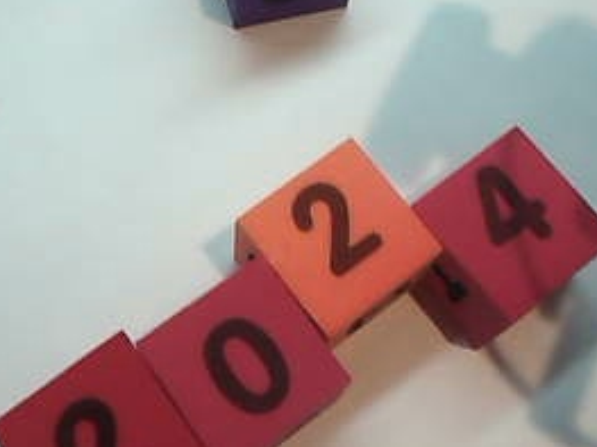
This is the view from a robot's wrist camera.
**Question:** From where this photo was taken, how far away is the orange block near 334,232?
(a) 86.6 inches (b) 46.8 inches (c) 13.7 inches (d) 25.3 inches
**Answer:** c

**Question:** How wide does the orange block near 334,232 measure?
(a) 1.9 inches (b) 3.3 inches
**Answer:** a

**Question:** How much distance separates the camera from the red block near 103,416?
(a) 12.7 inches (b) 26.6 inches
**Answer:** a

